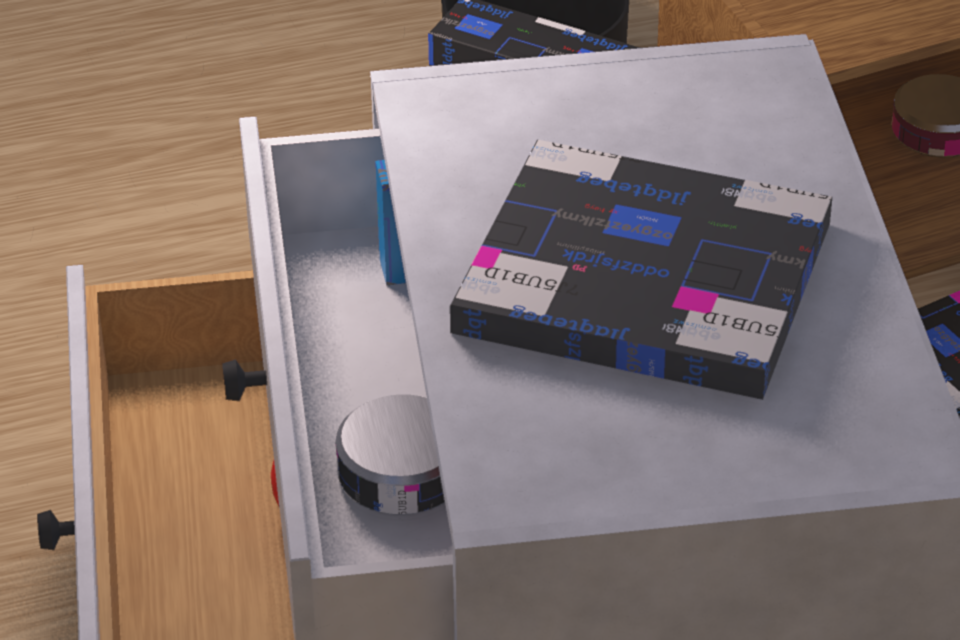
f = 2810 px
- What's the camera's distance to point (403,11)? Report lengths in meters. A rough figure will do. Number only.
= 2.7
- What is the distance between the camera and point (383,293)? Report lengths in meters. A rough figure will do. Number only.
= 2.0
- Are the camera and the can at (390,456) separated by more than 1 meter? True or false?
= True.
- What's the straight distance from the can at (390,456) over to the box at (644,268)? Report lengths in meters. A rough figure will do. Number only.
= 0.2
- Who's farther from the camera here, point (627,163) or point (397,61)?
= point (397,61)
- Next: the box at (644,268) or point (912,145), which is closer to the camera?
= box at (644,268)
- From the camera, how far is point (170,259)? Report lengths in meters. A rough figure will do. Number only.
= 2.4
